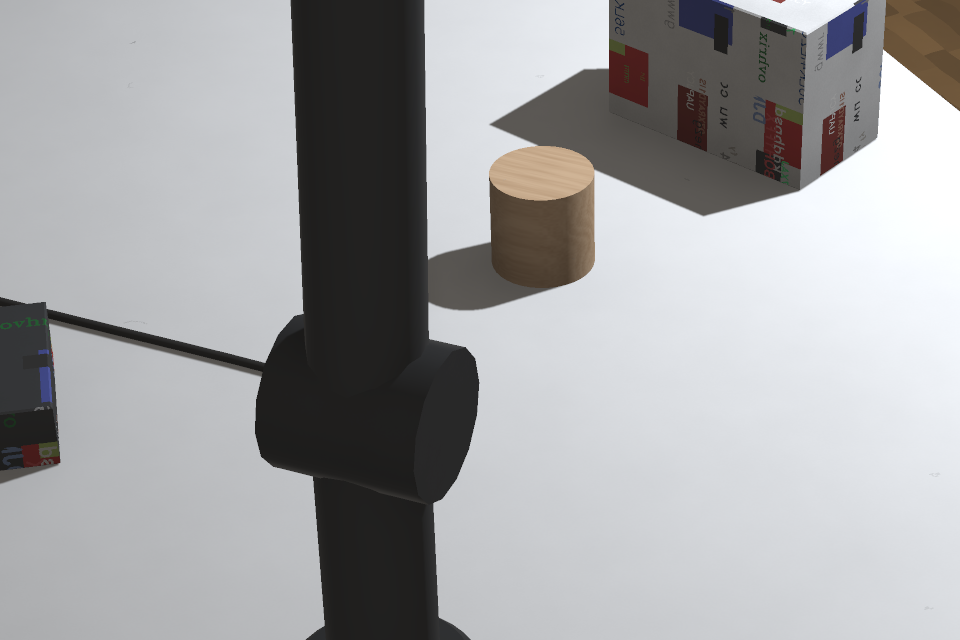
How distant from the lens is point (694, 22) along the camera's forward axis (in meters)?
1.27

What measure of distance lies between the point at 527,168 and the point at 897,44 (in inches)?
63.47

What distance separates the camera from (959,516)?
1070mm

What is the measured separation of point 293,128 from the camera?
1.34m

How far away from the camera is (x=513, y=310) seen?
47.23 inches

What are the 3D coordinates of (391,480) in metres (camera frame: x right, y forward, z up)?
(-0.029, 0.870, -0.052)

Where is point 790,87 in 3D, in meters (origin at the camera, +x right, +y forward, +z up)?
(0.144, 1.251, 0.108)

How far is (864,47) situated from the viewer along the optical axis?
1273mm

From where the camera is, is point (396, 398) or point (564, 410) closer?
point (396, 398)

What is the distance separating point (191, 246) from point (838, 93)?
0.31 m

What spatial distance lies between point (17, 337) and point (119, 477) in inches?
3.23

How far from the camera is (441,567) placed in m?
1.05

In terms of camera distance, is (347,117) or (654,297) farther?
(654,297)

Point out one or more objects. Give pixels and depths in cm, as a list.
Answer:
- cylinder (542, 216): 119.3 cm

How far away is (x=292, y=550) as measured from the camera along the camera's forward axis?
1.06m

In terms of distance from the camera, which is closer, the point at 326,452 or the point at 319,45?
the point at 319,45

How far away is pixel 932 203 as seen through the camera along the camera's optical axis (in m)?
1.26

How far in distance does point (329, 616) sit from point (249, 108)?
1.573 ft
